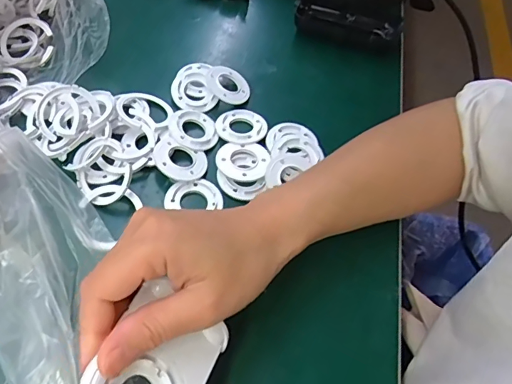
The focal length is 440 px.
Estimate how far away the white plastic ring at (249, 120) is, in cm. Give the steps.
Opposite edges: (215, 126), (267, 126)
True size ≈ 4.6 cm
Size in the image = 267 − 215 = 52 px
Depth = focal length × true size / size in the image = 440 × 4.6 / 52 = 38.9 cm
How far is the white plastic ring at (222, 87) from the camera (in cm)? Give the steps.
Opposite edges: (207, 85), (249, 85)
True size ≈ 4.0 cm
Size in the image = 249 − 207 = 42 px
Depth = focal length × true size / size in the image = 440 × 4.0 / 42 = 41.9 cm
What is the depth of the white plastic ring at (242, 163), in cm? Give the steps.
Opposite edges: (215, 160), (269, 160)
True size ≈ 4.5 cm
Size in the image = 269 − 215 = 54 px
Depth = focal length × true size / size in the image = 440 × 4.5 / 54 = 36.7 cm
